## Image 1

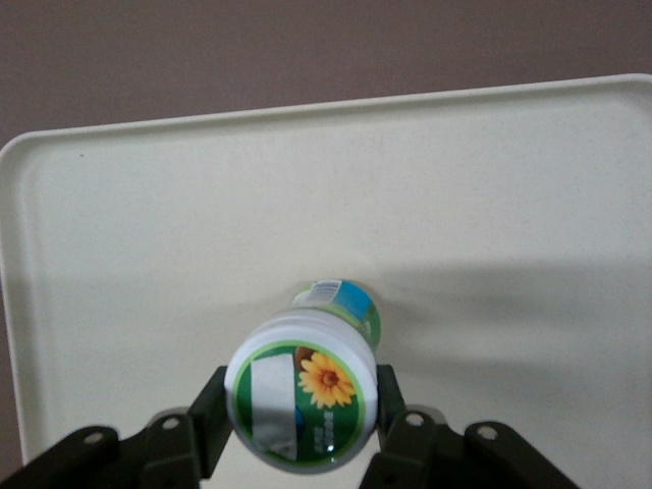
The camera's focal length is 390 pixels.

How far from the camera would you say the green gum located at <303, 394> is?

13.0 cm

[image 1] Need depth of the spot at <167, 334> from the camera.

23.2 cm

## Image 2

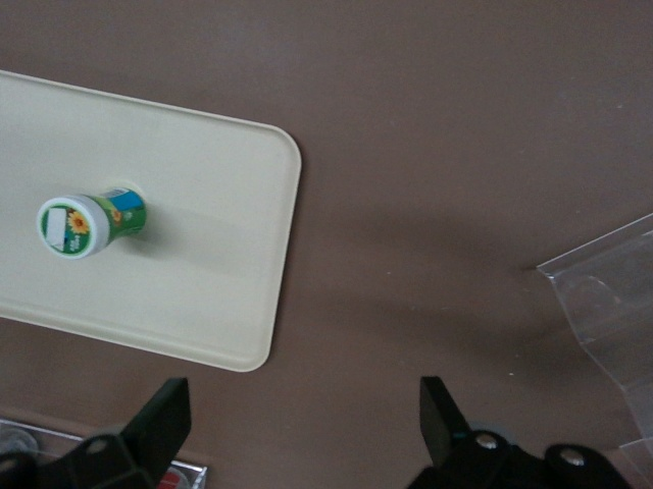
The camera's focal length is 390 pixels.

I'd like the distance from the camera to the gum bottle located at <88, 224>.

32.7 cm

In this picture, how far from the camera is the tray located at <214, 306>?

42.6 cm

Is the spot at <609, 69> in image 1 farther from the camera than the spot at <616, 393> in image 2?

nope

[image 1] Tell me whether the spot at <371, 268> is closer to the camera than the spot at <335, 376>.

nope

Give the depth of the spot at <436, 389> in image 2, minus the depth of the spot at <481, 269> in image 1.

-7.7 cm

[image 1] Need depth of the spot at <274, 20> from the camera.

20.9 cm

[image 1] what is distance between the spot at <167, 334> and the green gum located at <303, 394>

13.4 cm

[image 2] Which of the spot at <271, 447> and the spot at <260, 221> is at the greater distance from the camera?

the spot at <271, 447>

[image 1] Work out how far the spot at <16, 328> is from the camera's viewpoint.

24.2 cm

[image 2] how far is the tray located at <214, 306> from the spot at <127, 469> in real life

35.4 cm

